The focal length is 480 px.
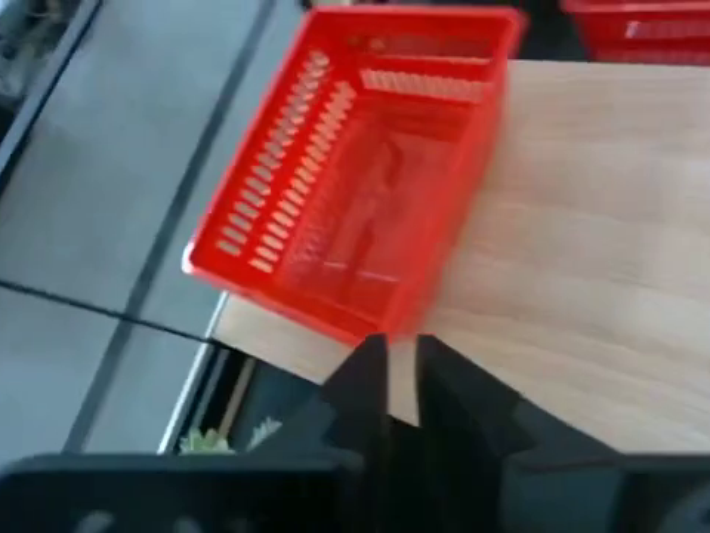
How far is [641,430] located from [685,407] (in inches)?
0.70

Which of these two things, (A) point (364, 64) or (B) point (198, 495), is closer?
(B) point (198, 495)

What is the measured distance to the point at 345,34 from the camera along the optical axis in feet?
0.810

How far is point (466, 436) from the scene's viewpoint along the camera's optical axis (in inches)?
2.65

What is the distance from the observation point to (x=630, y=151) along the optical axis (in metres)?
0.216

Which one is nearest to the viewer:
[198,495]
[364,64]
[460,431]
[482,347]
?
[198,495]

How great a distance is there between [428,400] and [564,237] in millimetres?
159

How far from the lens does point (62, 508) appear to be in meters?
0.035

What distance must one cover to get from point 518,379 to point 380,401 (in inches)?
5.91

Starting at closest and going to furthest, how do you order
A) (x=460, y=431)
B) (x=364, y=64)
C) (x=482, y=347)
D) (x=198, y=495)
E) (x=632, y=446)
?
(x=198, y=495) < (x=460, y=431) < (x=632, y=446) < (x=482, y=347) < (x=364, y=64)

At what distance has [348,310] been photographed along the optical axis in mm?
248

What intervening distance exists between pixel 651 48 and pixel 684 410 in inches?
7.23

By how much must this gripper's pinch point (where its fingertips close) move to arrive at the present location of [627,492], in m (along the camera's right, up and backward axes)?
(0.010, 0.003, 0.074)

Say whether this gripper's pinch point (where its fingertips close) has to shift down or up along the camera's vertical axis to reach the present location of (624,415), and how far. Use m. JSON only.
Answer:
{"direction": "down", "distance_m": 0.038}

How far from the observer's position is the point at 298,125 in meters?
0.270

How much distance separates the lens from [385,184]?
10.56 inches

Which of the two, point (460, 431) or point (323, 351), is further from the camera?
point (323, 351)

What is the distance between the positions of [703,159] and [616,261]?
5.7 centimetres

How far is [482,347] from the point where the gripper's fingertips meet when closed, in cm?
11.7

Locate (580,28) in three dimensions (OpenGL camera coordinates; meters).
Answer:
(0.122, 0.128, -0.257)

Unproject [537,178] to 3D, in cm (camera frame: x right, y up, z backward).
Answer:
(8.8, 4.3, -23.1)

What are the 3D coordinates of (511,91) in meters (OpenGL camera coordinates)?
(0.082, 0.092, -0.251)

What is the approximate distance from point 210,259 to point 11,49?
3.032 m

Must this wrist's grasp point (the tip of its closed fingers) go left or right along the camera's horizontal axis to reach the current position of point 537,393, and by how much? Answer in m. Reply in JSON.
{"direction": "right", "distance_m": 0.066}

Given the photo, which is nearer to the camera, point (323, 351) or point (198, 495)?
point (198, 495)

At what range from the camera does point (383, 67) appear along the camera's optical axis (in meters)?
0.256

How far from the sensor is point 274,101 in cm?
25.6
